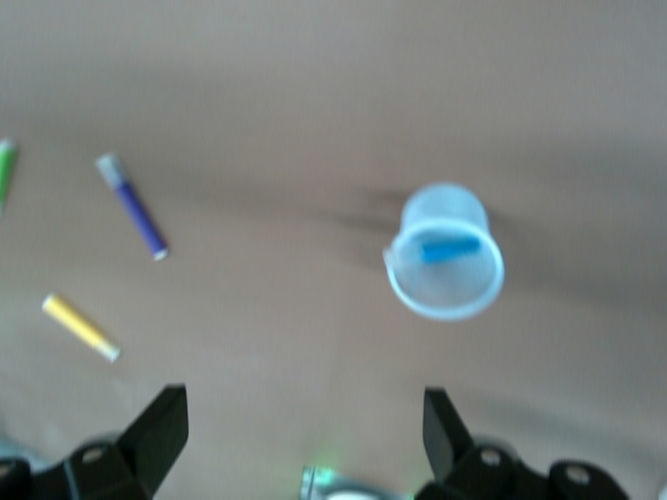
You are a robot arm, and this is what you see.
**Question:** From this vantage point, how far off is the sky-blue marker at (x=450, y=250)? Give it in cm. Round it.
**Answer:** It's roughly 40 cm from the lens.

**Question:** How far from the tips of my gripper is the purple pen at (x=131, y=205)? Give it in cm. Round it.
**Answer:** Around 40 cm, I'd say.

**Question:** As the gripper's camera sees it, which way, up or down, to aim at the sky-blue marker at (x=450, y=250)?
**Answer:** Nudge it up.

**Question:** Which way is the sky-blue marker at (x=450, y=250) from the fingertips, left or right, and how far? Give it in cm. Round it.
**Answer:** From here, 13 cm right.

